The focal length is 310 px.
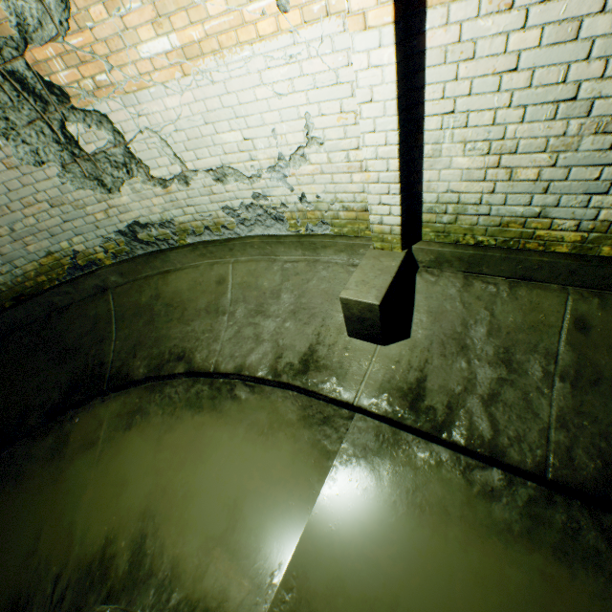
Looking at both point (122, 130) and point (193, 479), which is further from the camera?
point (122, 130)

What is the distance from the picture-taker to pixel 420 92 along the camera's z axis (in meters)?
2.04

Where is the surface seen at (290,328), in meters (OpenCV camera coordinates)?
(-0.16, 0.23, 3.15)

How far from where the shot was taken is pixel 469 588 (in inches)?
66.0

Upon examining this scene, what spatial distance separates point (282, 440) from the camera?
2.51m

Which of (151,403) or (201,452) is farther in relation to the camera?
(151,403)

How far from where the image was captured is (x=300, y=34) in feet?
6.88

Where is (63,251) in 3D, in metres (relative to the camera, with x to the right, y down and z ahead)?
(-2.95, -0.67, 3.73)

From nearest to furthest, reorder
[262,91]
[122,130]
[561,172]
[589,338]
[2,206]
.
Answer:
1. [561,172]
2. [589,338]
3. [262,91]
4. [122,130]
5. [2,206]

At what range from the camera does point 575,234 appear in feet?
7.16

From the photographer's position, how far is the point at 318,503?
2.13 metres

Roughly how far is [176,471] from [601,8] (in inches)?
153

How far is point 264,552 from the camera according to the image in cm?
201

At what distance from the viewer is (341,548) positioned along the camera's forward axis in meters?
1.93

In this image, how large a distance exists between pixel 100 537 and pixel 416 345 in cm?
288

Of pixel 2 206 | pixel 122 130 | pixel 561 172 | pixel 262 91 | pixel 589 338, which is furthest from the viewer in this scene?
pixel 2 206

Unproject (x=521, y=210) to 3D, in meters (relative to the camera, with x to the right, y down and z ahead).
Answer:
(1.58, -0.70, 2.24)

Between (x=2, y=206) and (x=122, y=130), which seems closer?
(x=122, y=130)

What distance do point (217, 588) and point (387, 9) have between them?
3548mm

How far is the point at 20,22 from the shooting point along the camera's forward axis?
240 cm

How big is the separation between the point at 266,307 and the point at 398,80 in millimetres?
2293

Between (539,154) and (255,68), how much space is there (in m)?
2.11

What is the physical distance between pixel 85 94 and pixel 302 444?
3614 millimetres
